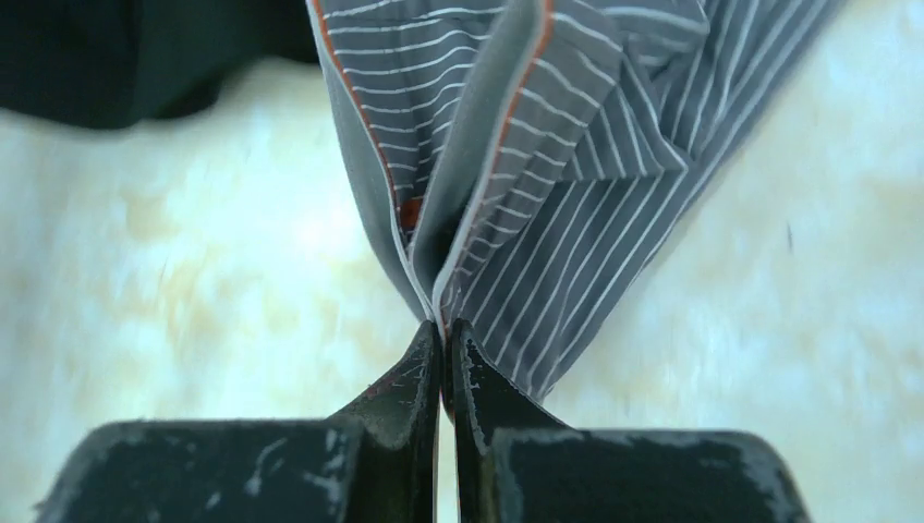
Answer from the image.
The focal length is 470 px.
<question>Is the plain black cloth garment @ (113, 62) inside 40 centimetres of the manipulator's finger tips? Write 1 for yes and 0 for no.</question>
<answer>1</answer>
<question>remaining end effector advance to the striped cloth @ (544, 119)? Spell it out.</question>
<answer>Four centimetres</answer>
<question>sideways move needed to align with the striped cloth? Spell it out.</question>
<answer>Right: three centimetres</answer>
